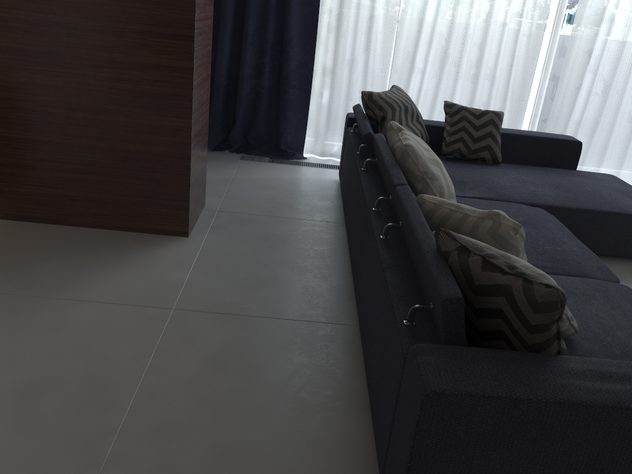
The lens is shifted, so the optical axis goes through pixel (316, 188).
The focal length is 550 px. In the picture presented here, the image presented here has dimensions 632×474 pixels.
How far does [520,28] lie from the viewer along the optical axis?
4.07m

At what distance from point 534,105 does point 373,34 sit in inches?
56.5

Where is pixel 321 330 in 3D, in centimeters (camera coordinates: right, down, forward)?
(2, 56, 216)

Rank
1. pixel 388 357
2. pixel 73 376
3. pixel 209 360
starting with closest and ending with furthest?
pixel 388 357
pixel 73 376
pixel 209 360

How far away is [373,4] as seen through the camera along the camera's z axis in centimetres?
400

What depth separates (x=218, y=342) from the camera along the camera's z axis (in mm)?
2019

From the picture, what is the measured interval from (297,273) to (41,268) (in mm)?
1127

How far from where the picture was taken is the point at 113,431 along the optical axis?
1575mm

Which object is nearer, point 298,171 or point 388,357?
point 388,357

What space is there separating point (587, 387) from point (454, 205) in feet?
2.58

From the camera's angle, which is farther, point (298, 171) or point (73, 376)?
point (298, 171)

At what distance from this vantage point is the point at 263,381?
72.5 inches

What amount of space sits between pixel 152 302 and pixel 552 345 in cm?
154

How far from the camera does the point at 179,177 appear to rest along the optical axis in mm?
2705

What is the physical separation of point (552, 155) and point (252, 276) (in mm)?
2383

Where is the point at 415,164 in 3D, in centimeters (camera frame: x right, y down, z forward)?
(42, -10, 232)

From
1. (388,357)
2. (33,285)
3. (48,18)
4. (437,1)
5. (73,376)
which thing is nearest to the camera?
(388,357)

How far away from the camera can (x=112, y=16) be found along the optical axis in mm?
2449

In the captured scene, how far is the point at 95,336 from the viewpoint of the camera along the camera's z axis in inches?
77.8

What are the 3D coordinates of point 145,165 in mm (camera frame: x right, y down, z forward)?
(-837, -114, 2682)

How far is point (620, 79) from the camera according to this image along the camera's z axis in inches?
166

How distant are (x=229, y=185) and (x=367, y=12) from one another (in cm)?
168

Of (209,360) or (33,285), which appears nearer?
(209,360)
